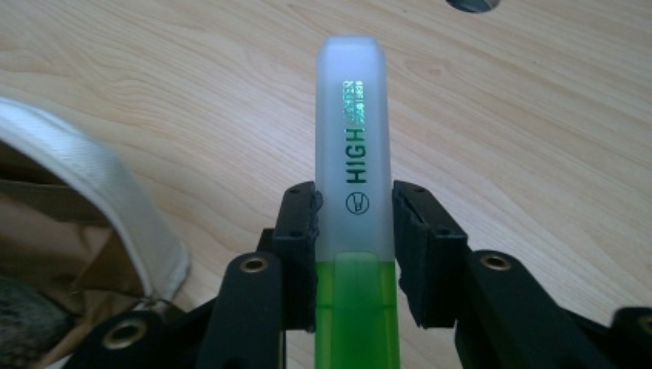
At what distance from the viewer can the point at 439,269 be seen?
7.4 centimetres

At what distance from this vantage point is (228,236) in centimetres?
19.9

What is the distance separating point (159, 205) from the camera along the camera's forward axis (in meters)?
0.208

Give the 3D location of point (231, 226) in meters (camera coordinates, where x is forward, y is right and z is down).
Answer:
(0.201, -0.057, 0.026)

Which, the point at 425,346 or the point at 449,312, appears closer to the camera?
the point at 449,312

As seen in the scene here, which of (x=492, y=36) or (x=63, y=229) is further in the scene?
(x=492, y=36)

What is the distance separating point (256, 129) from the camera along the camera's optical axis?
231 mm

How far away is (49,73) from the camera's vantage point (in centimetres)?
25.6

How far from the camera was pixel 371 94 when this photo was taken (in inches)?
4.73

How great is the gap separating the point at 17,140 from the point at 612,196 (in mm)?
297

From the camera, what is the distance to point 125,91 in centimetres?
24.7

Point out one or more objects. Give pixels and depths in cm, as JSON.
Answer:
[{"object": "pouch", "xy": [100, 208], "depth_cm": 12.0}, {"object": "highlighter", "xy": [354, 223], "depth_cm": 9.5}]

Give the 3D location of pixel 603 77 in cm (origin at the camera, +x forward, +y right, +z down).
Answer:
(24.4, 20.4, -7.8)

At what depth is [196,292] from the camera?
185 mm

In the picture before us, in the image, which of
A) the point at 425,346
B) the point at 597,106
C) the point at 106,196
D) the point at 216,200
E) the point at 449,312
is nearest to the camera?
the point at 449,312

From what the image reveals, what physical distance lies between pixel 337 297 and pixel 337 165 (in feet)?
0.130

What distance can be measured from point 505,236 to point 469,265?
149 mm

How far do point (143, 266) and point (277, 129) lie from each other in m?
0.122
